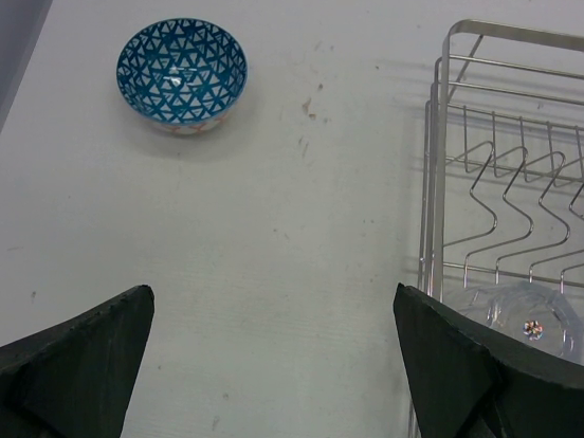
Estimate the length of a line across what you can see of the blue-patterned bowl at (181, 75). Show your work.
True size ≈ 10.7 cm
Edges: (150, 119), (213, 25)
Apparent size = √((213 − 150)² + (119 − 25)²) = 113 px
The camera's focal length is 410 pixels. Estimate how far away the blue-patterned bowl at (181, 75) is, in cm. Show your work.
Depth = focal length × true size / apparent size = 410 × 10.7 / 113 = 38.8 cm
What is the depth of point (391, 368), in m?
0.36
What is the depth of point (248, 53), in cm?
44.7
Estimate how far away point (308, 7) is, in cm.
46.9
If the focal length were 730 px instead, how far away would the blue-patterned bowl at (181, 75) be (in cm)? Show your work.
Depth = focal length × true size / apparent size = 730 × 10.7 / 113 = 69.1 cm
